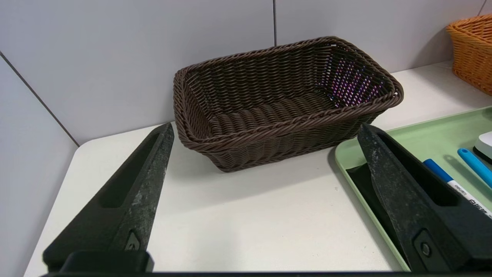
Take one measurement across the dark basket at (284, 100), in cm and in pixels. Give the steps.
Actual size ≈ 19.1 cm
Edges: (275, 46), (300, 155)
Size in the image = √((300 - 275)² + (155 - 46)²) = 112 px
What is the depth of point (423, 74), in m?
0.504
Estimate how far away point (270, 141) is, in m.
0.322
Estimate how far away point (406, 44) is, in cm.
48.0
